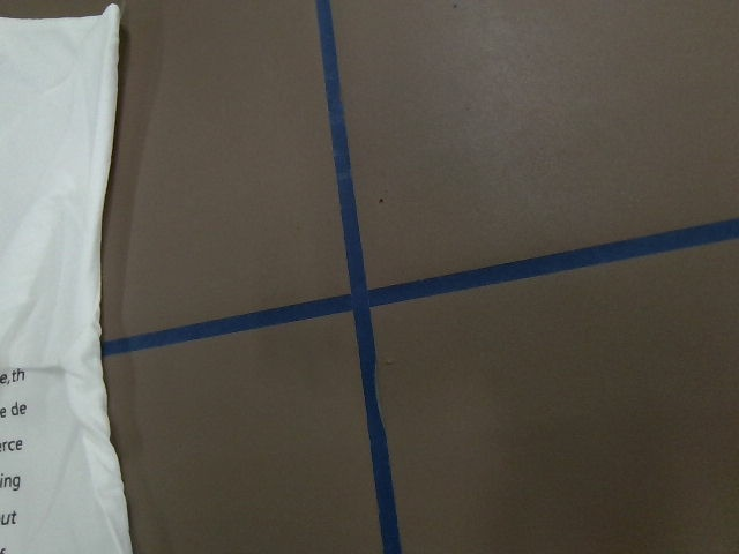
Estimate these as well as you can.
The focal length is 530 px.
[request] Say how far the surface at 475,322 is from the surface at 101,337. Answer in a sentence.
[reply] The real-world distance between the surface at 475,322 and the surface at 101,337 is approximately 9.5 in.
[request] What's the z-distance of the surface at 480,203 from the camera? Answer in a sentence.
[reply] Judging by eye, the surface at 480,203 is 11.9 in from the camera.
[request] What's the camera depth reading for the surface at 316,142? Tell me briefly.
[reply] The surface at 316,142 sits 13.3 in from the camera.
[request] The surface at 101,337 is how far from the camera? Tell me briefly.
[reply] The surface at 101,337 sits 13.8 in from the camera.
[request] What's the distance to the surface at 497,143 from the camera position? Answer in a sentence.
[reply] The camera sees the surface at 497,143 at a depth of 12.0 in.
